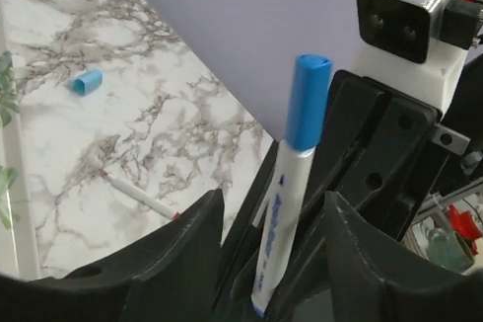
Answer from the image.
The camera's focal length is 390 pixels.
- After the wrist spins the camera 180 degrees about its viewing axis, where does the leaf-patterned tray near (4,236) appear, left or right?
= right
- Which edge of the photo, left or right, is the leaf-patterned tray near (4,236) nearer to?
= left
